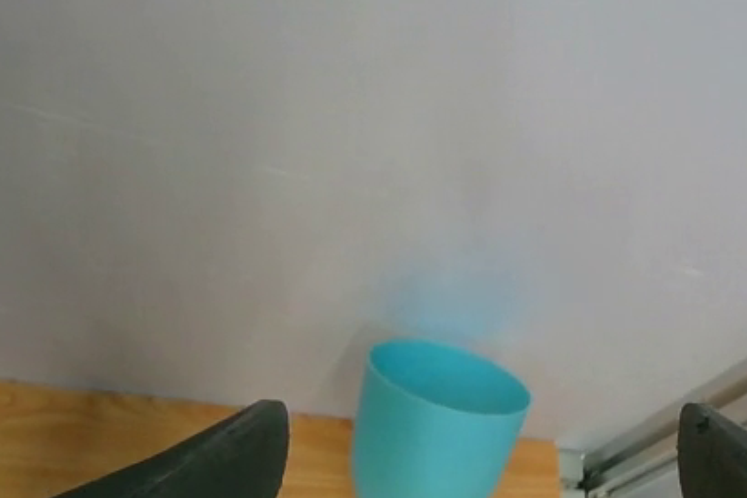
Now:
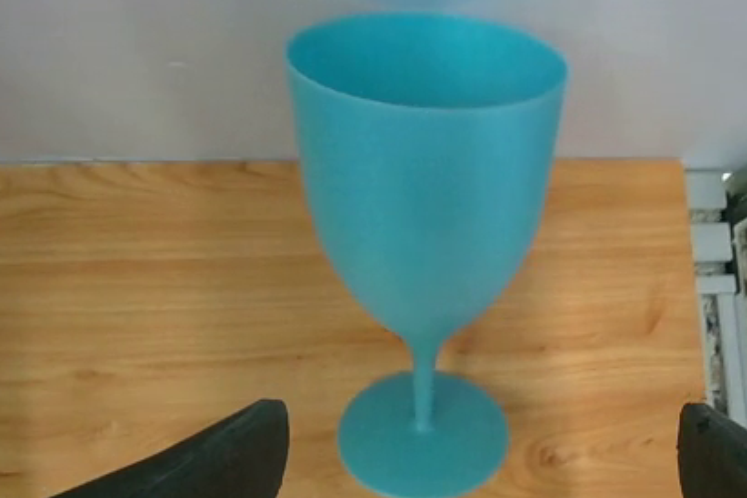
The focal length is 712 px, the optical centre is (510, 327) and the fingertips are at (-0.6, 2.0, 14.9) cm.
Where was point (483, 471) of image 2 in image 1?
out of view
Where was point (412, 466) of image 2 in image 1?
out of view
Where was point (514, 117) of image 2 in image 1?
[492, 422]
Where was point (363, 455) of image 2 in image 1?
out of view
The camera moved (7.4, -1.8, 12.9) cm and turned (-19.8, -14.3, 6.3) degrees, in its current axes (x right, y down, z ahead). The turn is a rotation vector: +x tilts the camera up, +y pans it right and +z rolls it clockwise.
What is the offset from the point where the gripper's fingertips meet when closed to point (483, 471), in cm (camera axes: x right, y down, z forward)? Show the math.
Match in image 1: out of view, so can't triangulate
Estimated depth ≈ 28.9 cm
Right of the camera = (x − centre x) × depth ÷ focal length = (483 − 510) × 28.9 ÷ 712 = -1.1 cm
Down from the camera = (y − centre y) × depth ÷ focal length = (471 − 327) × 28.9 ÷ 712 = 5.8 cm
From the fingertips = (right, down, depth) − fingertips = (-1.1, 5.8, 28.9) − (-0.6, 2.0, 14.9) = (-0.5, 3.8, 14.0) cm
Between the fingers? no
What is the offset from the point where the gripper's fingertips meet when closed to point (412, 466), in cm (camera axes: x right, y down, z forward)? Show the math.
Match in image 1: out of view, so can't triangulate
Estimated depth ≈ 28.4 cm
Right of the camera = (x − centre x) × depth ÷ focal length = (412 − 510) × 28.4 ÷ 712 = -3.9 cm
Down from the camera = (y − centre y) × depth ÷ focal length = (466 − 327) × 28.4 ÷ 712 = 5.5 cm
From the fingertips = (right, down, depth) − fingertips = (-3.9, 5.5, 28.4) − (-0.6, 2.0, 14.9) = (-3.3, 3.5, 13.5) cm
Between the fingers? no
